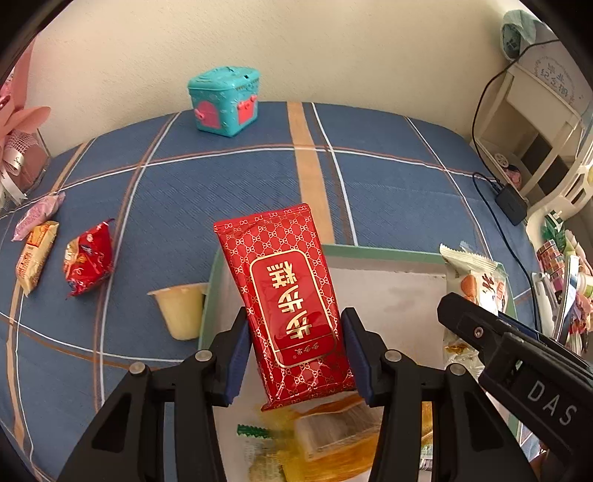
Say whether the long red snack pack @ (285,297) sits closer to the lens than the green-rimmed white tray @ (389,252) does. Yes
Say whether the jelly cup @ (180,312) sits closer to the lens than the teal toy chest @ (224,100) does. Yes
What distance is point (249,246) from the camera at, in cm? About 12 centimetres
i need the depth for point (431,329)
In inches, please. About 7 inches
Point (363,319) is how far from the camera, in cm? About 17 centimetres
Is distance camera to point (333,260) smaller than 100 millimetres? No
